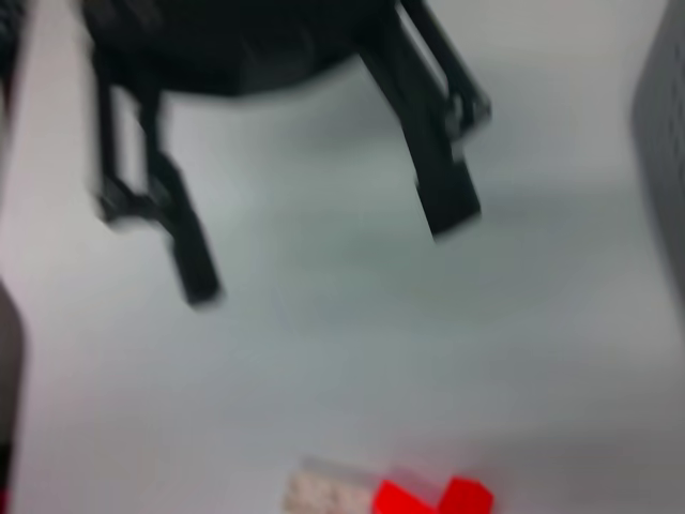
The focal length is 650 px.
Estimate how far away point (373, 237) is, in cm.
28.0
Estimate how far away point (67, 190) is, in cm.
29.9
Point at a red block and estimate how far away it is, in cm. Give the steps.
Pixel: (467, 497)
Edge pixels: (443, 495), (492, 495)
Span in pixels = 492 − 443 = 49 px
Real span ≈ 1.6 cm
Distance from the camera = focal length × real span ÷ span in pixels = 650 × 1.6 ÷ 49 = 21.2 cm
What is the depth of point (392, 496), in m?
0.212
